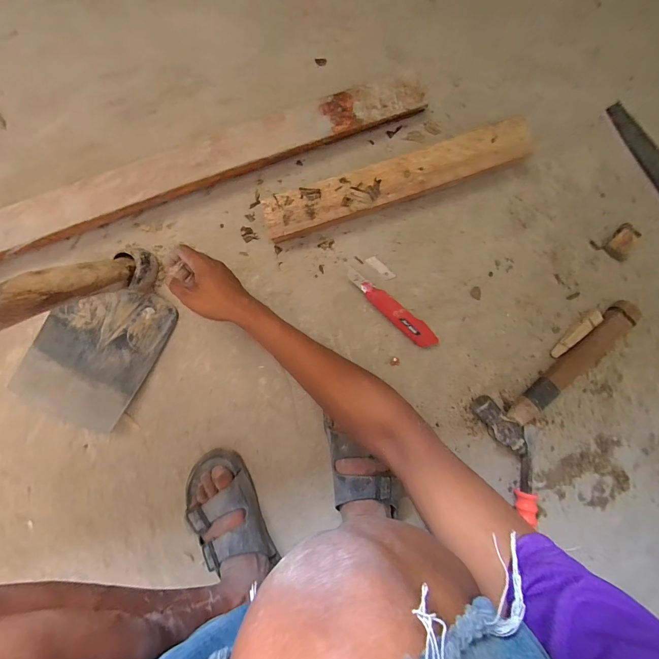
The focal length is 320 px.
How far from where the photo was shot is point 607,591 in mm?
198

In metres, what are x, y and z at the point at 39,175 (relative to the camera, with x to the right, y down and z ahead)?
(-0.440, -0.233, 0.486)

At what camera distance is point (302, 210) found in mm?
468

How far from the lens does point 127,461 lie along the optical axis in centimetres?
52.3

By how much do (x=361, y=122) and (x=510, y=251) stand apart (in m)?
0.300

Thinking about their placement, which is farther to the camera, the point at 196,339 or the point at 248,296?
the point at 196,339

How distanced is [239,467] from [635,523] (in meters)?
0.695

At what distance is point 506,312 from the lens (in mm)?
518

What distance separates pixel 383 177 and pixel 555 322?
36.1 cm

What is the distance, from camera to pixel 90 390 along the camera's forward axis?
1.634 ft

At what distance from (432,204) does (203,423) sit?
50.5 cm

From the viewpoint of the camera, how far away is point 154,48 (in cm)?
47.9

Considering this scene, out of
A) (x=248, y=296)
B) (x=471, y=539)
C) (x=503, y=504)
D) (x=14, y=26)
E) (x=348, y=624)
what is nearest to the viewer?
(x=348, y=624)

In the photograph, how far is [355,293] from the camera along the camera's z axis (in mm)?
512

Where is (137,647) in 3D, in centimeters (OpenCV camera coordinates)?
(-15.9, 26.4, 26.6)

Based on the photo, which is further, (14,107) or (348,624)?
(14,107)

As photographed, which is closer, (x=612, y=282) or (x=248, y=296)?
(x=248, y=296)

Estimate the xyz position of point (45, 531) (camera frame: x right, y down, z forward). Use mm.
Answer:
(-461, 329, 521)

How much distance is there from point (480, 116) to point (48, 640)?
28.09 inches

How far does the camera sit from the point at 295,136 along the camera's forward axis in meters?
0.462

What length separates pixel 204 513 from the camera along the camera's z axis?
48.2 cm

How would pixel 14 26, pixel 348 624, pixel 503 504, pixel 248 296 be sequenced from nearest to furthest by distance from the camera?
pixel 348 624 → pixel 503 504 → pixel 248 296 → pixel 14 26

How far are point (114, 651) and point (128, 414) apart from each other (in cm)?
32.7
